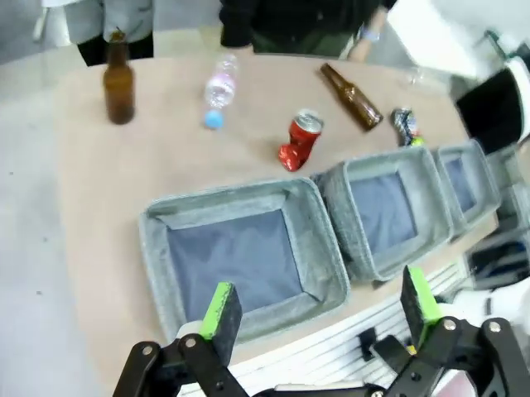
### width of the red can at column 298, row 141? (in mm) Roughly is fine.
roughly 44 mm

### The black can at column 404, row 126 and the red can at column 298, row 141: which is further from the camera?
the black can

